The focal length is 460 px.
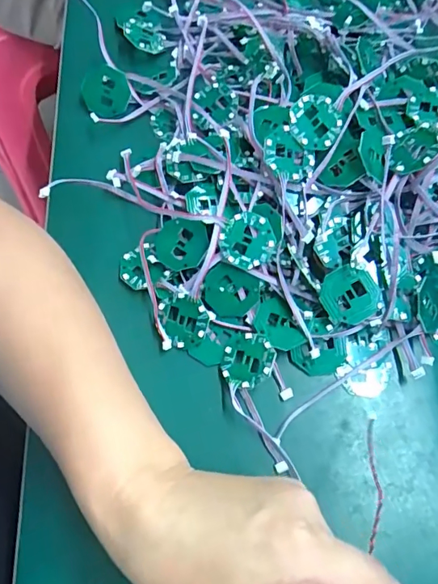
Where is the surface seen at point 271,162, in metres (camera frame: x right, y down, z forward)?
(0.033, -0.081, 0.290)

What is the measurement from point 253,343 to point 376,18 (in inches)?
10.97

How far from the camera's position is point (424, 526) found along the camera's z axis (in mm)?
262

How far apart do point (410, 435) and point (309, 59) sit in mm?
272

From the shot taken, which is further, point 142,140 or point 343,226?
point 142,140

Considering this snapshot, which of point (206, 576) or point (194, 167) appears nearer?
point (206, 576)

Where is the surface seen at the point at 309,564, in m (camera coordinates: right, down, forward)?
(0.034, 0.102, 0.174)

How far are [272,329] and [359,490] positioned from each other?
0.106 m

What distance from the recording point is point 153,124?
1.153 ft

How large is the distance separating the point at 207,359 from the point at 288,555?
135 mm

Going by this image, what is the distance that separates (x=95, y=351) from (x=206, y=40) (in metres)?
0.268

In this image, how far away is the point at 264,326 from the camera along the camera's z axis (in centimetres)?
29.2

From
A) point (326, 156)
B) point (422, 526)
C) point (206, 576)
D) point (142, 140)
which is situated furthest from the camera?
point (142, 140)

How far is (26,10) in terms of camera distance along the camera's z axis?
0.576m

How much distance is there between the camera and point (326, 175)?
29.9 centimetres

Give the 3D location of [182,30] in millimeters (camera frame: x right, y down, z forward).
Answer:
(-29, -209, 371)

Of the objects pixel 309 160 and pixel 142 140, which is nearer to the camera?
pixel 309 160

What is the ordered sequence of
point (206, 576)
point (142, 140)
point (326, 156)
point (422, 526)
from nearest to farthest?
1. point (206, 576)
2. point (422, 526)
3. point (326, 156)
4. point (142, 140)

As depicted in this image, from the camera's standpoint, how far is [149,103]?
351 mm

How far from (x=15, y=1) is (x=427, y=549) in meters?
0.690

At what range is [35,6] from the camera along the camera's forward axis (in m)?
0.568

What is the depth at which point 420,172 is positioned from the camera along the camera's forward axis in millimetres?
275

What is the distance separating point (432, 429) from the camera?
0.279 m
